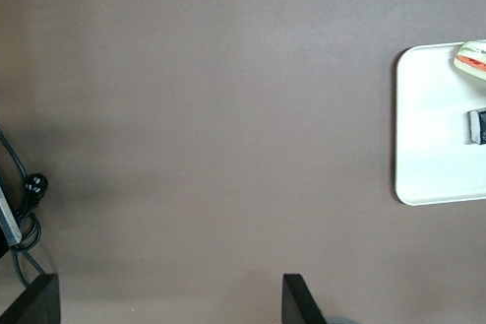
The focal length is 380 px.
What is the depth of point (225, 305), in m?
0.68
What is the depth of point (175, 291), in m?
0.67
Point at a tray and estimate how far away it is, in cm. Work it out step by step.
Pixel: (441, 166)
Edge pixels: (459, 43), (459, 200)
Apparent size = 200 - 43 = 157 px
Actual size ≈ 25.7 cm
Distance = focal length * actual size / apparent size = 380 * 25.7 / 157 = 62.2 cm
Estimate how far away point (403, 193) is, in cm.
63.2
